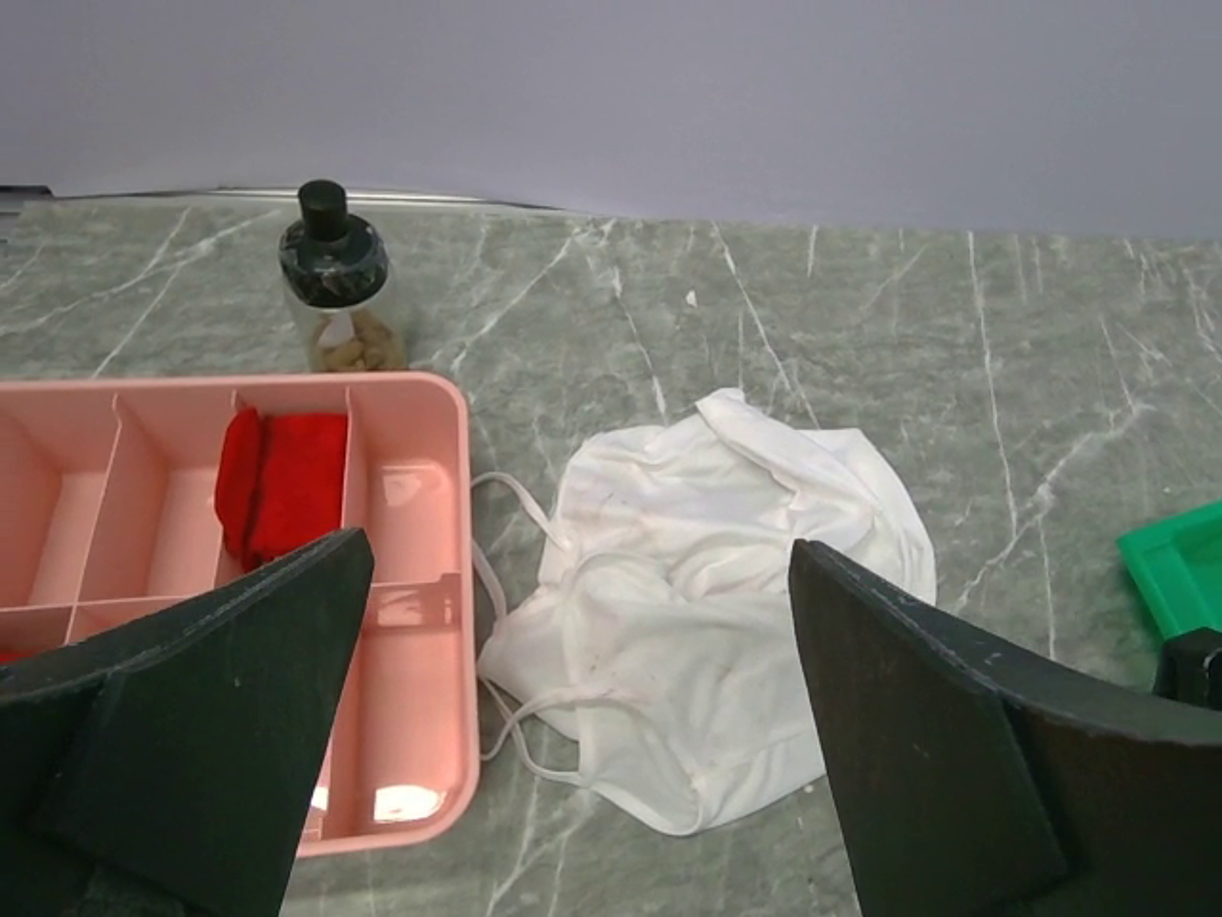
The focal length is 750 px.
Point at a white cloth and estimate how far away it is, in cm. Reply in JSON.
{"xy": [652, 648], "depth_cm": 40.5}
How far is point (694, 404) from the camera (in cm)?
53.1
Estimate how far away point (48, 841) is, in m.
0.07
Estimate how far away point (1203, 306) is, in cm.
65.8
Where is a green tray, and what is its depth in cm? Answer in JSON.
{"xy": [1173, 554], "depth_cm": 46.2}
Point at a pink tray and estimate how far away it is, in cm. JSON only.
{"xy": [134, 472], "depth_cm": 40.3}
